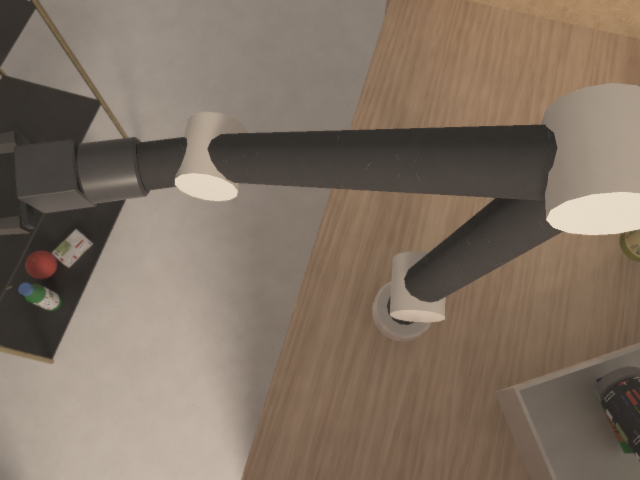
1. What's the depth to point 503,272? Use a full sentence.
The image puts point 503,272 at a depth of 780 mm.
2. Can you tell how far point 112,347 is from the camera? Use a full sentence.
The depth of point 112,347 is 1416 mm.
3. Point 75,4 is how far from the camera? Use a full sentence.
Looking through the camera, point 75,4 is about 1810 mm away.
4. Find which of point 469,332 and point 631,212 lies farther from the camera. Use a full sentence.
Of point 469,332 and point 631,212, the more remote from the camera is point 469,332.
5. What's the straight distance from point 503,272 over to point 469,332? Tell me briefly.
Straight-line distance, point 503,272 to point 469,332: 106 mm.
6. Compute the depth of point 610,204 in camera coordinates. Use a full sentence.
Along the camera's viewing axis, point 610,204 is 296 mm out.
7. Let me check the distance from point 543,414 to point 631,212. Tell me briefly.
Straight-line distance, point 543,414 to point 631,212: 493 mm.
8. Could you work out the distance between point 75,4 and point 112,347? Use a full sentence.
The actual distance between point 75,4 and point 112,347 is close to 1200 mm.
